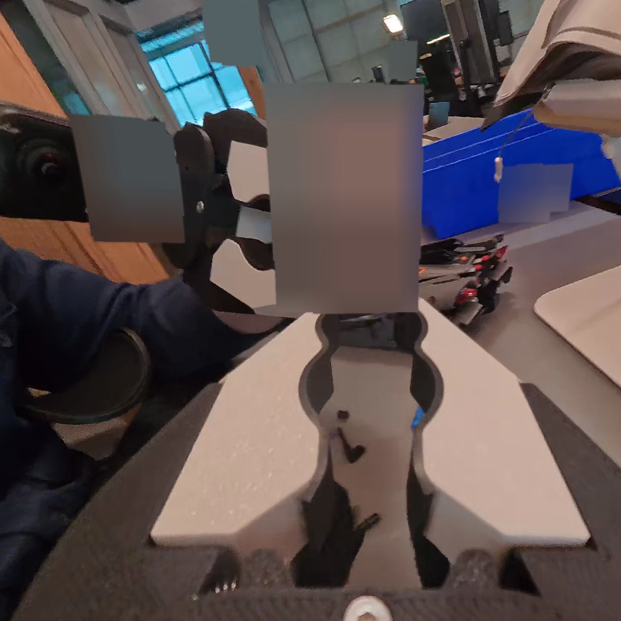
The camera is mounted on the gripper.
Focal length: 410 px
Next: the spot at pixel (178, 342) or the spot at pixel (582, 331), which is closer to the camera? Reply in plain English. Comparing the spot at pixel (178, 342) and the spot at pixel (582, 331), the smaller distance from the camera belongs to the spot at pixel (582, 331).
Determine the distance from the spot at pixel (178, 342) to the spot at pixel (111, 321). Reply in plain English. The 3D distance between the spot at pixel (178, 342) and the spot at pixel (111, 321) comes to 6.9 cm.
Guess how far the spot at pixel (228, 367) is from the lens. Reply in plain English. The spot at pixel (228, 367) lies at roughly 48.3 cm from the camera.
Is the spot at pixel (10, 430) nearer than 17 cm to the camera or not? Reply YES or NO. NO
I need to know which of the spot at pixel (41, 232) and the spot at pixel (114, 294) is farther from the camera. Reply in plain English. Of the spot at pixel (41, 232) and the spot at pixel (114, 294), the more distant from the viewpoint is the spot at pixel (41, 232).
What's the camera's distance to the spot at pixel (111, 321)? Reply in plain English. From the viewpoint of this photo, the spot at pixel (111, 321) is 44.2 cm away.
